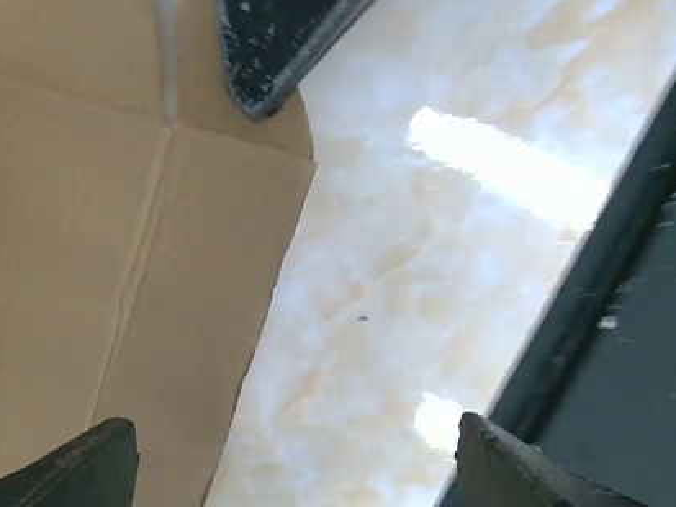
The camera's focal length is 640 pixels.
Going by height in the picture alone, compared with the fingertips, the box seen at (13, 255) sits higher.
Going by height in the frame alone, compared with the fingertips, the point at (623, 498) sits lower.
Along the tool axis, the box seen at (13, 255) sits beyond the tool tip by 91 millimeters.
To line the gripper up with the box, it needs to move 101 millimeters left.
